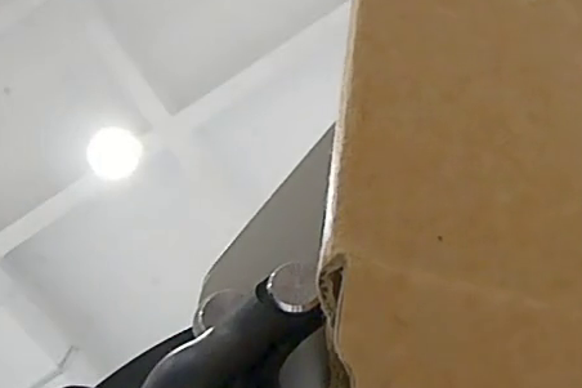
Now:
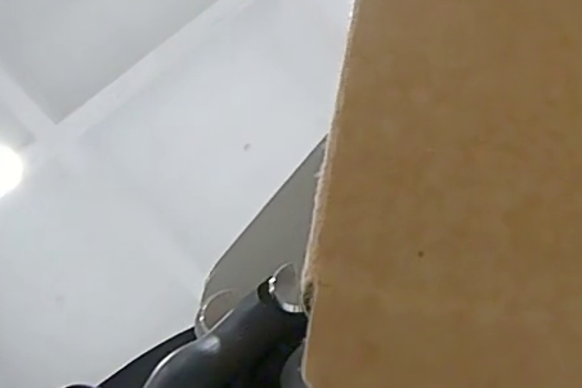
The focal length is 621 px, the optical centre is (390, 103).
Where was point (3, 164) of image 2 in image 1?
[122, 148]
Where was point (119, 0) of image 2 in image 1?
[241, 3]
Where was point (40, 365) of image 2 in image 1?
[129, 340]
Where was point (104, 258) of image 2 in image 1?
[203, 246]
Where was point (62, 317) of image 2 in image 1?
[159, 297]
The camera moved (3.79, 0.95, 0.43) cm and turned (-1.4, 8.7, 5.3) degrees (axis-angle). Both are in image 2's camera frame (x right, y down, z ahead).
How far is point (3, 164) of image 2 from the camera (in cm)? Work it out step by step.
Match in image 1: (122, 148)
Lens distortion: small
Without the rotation = (122, 148) rotated by (1.4, -8.7, -5.3) degrees = (7, 167)
Parallax in x = 7 - 3 = 4 px, too small to triangulate
Estimated depth: about 364.8 cm
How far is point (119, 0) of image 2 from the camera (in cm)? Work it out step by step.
Match in image 1: (241, 3)
Lens distortion: small
Without the rotation = (241, 3) rotated by (1.4, -8.7, -5.3) degrees = (126, 1)
Parallax in x = 126 - 119 = 7 px, too small to triangulate
Estimated depth: about 355.0 cm
